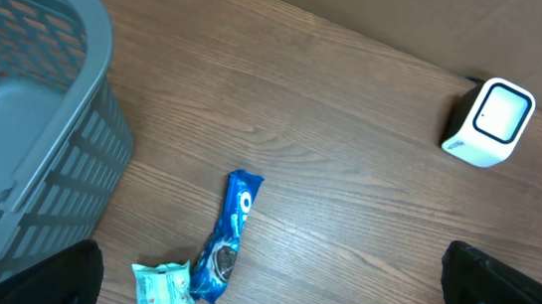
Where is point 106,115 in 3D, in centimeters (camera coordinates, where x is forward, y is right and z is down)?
(32.0, -16.4, -3.6)

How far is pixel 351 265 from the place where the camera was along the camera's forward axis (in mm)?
495

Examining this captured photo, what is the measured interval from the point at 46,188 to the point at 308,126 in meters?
0.383

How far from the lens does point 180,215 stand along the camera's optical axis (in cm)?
48.1

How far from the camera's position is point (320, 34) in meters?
0.592

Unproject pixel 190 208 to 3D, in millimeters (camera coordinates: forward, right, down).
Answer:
(485, -121, 84)

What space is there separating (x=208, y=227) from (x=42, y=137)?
29.6 centimetres

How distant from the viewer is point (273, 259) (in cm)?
48.2

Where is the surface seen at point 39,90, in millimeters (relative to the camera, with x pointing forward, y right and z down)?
(486, -355, -94)

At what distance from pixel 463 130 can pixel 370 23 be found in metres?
0.249

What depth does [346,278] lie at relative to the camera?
48.9 centimetres

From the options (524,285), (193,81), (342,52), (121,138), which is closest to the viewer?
(524,285)

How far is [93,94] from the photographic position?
0.236 m

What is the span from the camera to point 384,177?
0.538m

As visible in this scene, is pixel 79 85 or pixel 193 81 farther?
pixel 193 81

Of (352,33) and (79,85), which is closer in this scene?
(79,85)

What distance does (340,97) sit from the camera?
56.5cm

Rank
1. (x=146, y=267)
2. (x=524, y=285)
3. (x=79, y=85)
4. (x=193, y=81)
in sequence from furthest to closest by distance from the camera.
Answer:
1. (x=193, y=81)
2. (x=146, y=267)
3. (x=79, y=85)
4. (x=524, y=285)

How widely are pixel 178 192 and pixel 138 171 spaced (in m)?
0.069

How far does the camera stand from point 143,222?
0.472 metres

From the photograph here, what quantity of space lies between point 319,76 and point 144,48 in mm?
305

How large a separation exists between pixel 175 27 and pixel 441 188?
21.02 inches
